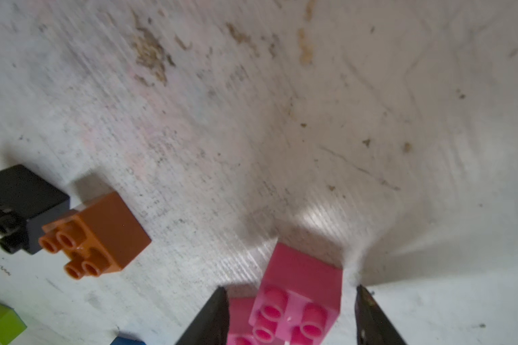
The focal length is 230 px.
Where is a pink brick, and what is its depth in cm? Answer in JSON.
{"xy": [296, 307], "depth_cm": 8.7}
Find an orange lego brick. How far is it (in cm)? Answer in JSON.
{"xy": [98, 235], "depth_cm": 10.6}
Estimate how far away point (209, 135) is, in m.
0.090
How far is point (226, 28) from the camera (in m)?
0.073
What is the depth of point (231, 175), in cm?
9.6
